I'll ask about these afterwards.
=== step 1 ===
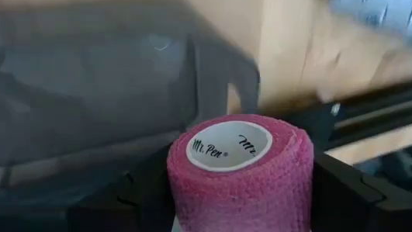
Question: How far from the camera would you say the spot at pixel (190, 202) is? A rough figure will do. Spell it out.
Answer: seven centimetres

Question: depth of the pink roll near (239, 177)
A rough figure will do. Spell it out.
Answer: seven centimetres

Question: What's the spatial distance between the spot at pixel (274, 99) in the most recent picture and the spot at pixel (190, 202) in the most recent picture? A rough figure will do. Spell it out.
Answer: eighteen centimetres

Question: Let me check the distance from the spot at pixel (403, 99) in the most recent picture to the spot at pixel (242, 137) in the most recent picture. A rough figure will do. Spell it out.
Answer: twenty-eight centimetres

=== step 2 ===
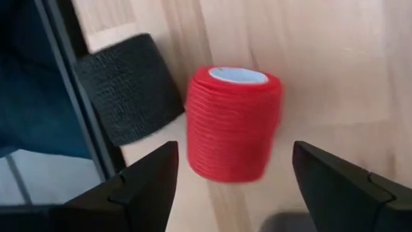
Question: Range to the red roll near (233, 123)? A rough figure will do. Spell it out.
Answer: ten centimetres

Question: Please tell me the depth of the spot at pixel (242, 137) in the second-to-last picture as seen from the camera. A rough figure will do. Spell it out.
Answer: nine centimetres

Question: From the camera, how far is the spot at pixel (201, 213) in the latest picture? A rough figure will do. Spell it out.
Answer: nineteen centimetres

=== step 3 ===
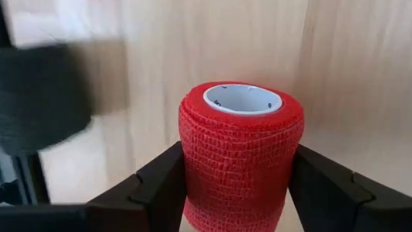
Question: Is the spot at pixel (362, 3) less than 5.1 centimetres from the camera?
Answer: no

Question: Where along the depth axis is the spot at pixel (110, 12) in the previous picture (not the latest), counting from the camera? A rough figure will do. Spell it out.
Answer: seventeen centimetres

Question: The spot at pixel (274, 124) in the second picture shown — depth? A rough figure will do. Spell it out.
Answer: eleven centimetres

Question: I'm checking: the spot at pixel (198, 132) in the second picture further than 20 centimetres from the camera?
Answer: no

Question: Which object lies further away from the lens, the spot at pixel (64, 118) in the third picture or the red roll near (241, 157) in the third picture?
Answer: the spot at pixel (64, 118) in the third picture

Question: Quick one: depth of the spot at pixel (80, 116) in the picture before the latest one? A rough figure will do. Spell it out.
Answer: twenty centimetres

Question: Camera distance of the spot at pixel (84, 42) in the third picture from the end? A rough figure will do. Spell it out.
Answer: fifteen centimetres

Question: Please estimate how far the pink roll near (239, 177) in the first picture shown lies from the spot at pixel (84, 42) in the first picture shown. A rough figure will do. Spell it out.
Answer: thirteen centimetres

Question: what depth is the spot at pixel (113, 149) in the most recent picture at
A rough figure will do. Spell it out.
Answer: seventeen centimetres

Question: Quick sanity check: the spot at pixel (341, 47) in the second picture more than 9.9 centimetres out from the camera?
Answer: yes

